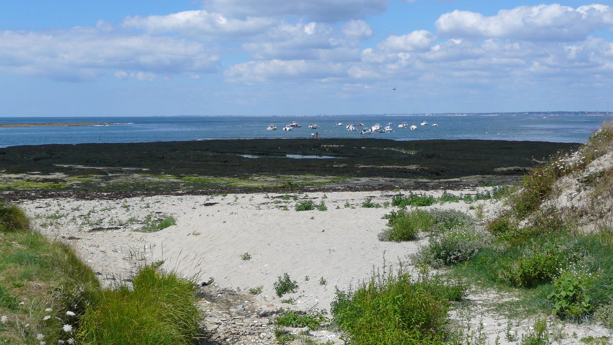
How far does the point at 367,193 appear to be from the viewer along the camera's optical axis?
19.4m

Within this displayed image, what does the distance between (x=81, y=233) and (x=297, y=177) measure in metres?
17.2

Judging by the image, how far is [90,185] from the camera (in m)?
23.7

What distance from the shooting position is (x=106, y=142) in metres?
70.6

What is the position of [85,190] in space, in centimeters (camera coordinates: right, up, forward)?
(-1140, -94, 2159)

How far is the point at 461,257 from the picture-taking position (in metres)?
7.24

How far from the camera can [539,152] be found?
41.8m

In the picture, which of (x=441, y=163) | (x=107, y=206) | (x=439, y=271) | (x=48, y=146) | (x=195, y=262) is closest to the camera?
(x=439, y=271)

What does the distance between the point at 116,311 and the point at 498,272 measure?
5205 millimetres

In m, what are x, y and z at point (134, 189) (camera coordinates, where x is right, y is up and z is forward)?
(-9.14, -0.88, 22.22)

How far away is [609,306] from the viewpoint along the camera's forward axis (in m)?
4.60

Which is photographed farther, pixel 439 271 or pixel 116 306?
pixel 439 271

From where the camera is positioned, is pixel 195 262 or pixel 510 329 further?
pixel 195 262

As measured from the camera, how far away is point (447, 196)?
1534 centimetres

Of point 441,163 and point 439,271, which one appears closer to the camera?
point 439,271

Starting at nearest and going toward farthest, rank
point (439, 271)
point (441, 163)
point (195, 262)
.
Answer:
point (439, 271), point (195, 262), point (441, 163)

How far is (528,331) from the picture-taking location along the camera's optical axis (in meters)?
4.69

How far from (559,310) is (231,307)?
450cm

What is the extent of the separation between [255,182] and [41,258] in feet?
66.3

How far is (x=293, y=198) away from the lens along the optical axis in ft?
57.3

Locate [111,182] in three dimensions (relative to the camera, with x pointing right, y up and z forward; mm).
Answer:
(-11638, -606, 25000)

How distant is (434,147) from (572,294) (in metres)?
47.3

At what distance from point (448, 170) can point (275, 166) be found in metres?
13.0
